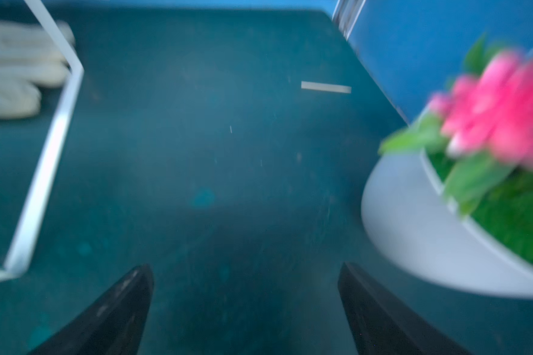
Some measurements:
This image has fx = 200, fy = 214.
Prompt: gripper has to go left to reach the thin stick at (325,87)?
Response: no

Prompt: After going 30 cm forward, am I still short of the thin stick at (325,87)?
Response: no

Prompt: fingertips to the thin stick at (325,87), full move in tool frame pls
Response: 10.3 cm right, then 5.7 cm up, then 21.2 cm forward

